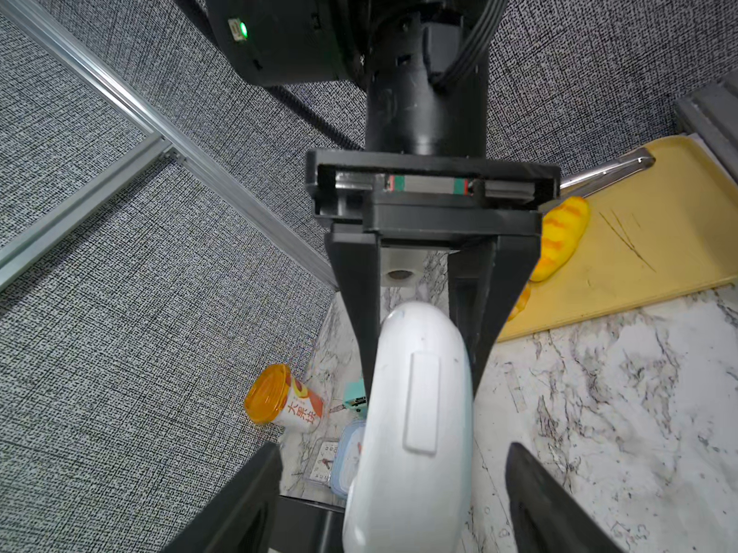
Operator: At what distance from the camera does the surface at (x=561, y=462) appear? Use a full sentence.
Robot: Along the camera's viewing axis, the surface at (x=561, y=462) is 26.9 cm out.
Operator: depth from camera for the surface at (x=117, y=116)
Use a full sentence.
Robot: The camera sees the surface at (x=117, y=116) at a depth of 59.1 cm.
Operator: Hey, which is nearer the camera, the surface at (x=187, y=379) or the surface at (x=661, y=168)? Use a full sentence.
Robot: Of the surface at (x=187, y=379) and the surface at (x=661, y=168), the camera is closer to the surface at (x=661, y=168).
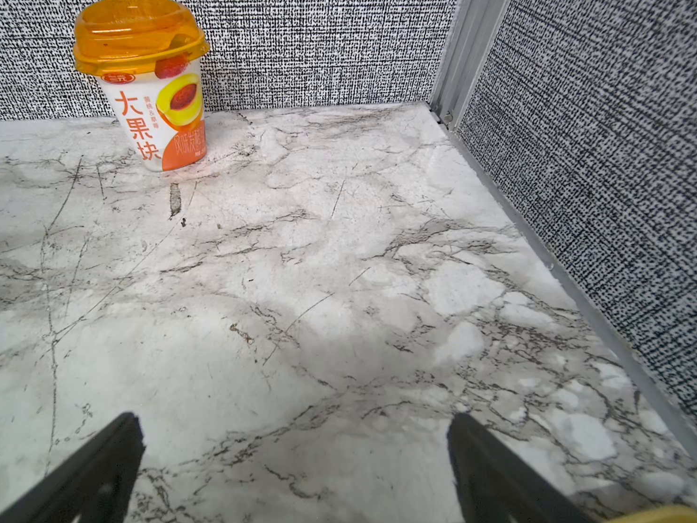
Operator: At what distance from the camera does the surface at (x=62, y=203) appear? Use a full sentence.
Robot: Along the camera's viewing axis, the surface at (x=62, y=203) is 23.5 cm out.
Operator: depth from camera for the surface at (x=236, y=281)
Use a full sentence.
Robot: The camera sees the surface at (x=236, y=281) at a depth of 21.6 cm.
Operator: Hey, which is nearer the camera, the surface at (x=584, y=433) or the surface at (x=106, y=113)? Use a full sentence.
Robot: Of the surface at (x=584, y=433) and the surface at (x=106, y=113), the camera is closer to the surface at (x=584, y=433).
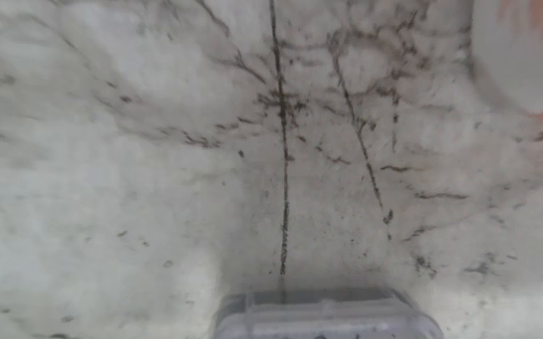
Operator: At what distance from the camera does the surface at (x=483, y=308) appear? Use a full sentence.
Robot: Along the camera's viewing axis, the surface at (x=483, y=308) is 11.1 cm out.
Operator: depth from camera for the surface at (x=387, y=163)
Use a full sentence.
Robot: The camera sees the surface at (x=387, y=163) at a depth of 11.3 cm.
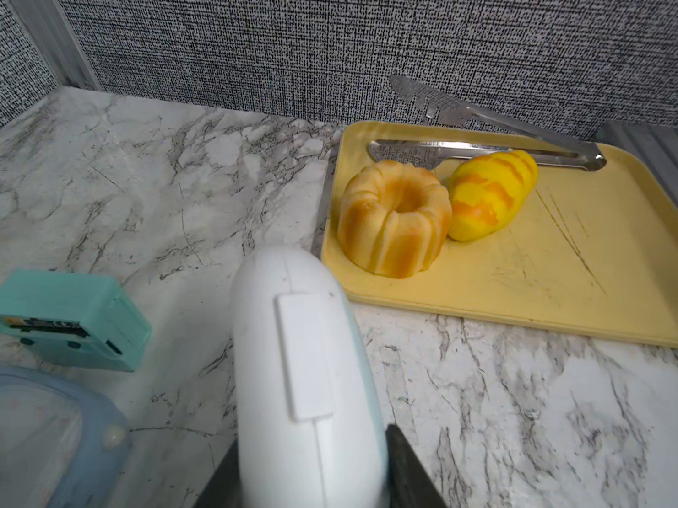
Operator: At what distance from the camera does the surface at (x=312, y=134) appear? Use a full sentence.
Robot: Along the camera's viewing axis, the surface at (x=312, y=134) is 35.1 cm out.
Operator: depth from camera for the surface at (x=73, y=198)
Use a full sentence.
Robot: The camera sees the surface at (x=73, y=198) at a depth of 25.7 cm.
